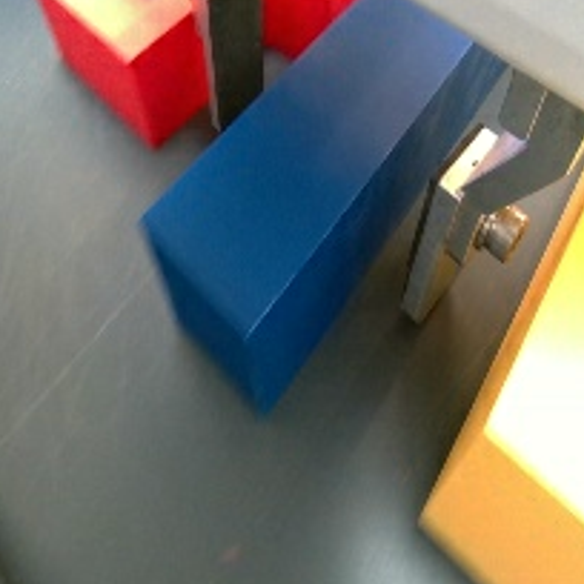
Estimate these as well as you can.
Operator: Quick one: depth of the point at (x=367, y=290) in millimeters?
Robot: 139 mm
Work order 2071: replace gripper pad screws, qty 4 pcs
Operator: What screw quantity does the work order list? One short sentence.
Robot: The work order lists 4 pcs.
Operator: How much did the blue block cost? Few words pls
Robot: Can't tell from the photo.
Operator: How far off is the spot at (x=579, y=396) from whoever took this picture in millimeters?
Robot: 68 mm
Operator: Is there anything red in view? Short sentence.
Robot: Yes, there's something red at the top left.
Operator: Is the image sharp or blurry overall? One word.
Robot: Blurry
